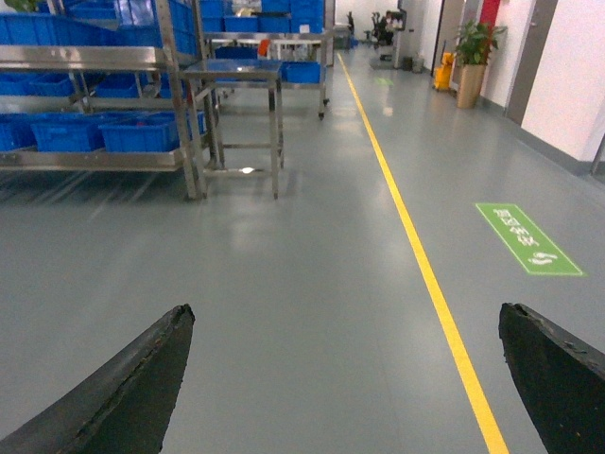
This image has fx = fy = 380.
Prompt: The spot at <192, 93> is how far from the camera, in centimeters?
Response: 215.5

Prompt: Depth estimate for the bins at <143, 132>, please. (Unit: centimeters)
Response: 210.3

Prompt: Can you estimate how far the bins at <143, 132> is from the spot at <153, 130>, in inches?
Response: 2.4

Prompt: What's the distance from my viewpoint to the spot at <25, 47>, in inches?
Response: 73.4

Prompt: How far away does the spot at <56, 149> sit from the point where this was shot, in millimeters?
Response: 2198

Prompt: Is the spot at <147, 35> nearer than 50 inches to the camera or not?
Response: No

